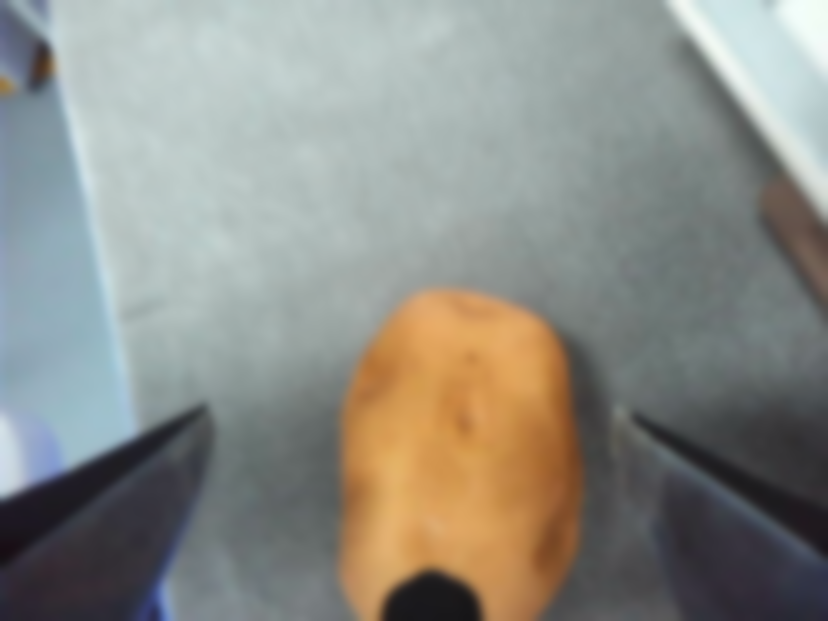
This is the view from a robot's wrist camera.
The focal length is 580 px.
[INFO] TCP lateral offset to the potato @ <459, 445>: Right 0.3 inches.
